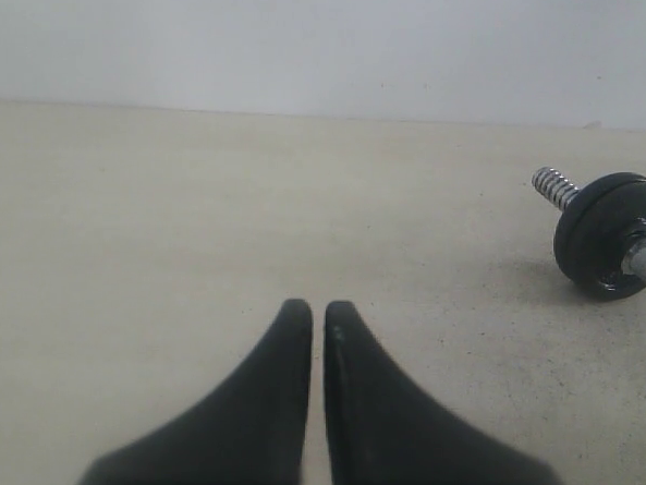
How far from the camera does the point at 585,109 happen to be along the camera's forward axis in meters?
0.67

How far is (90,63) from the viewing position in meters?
0.61

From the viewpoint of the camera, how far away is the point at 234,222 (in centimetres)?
46.9

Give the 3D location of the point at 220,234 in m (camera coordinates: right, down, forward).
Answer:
(-0.086, -0.007, 0.453)

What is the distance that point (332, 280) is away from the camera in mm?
411

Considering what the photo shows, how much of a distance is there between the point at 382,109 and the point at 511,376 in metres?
0.41

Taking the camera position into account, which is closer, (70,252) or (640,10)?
(70,252)

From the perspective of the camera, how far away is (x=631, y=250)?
0.38m

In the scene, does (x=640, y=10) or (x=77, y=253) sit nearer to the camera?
(x=77, y=253)

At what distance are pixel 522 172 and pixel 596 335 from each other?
242mm

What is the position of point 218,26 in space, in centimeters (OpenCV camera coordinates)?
(-11.6, -24.0, 58.9)

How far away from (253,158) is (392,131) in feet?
0.60

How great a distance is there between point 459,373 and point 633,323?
149 millimetres

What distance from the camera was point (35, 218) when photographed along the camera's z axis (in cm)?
46.0

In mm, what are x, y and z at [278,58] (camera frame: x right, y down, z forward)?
(-52, -214, 614)

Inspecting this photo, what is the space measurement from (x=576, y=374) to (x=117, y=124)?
0.53 metres

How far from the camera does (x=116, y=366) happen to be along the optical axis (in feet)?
1.11

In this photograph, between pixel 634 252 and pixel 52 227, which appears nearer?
pixel 634 252

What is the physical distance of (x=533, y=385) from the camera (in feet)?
1.11

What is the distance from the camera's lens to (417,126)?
658 millimetres

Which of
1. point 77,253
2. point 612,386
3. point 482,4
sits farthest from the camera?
point 482,4

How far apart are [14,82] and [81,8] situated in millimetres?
127

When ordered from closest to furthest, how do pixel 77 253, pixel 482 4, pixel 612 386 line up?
pixel 612 386 < pixel 77 253 < pixel 482 4
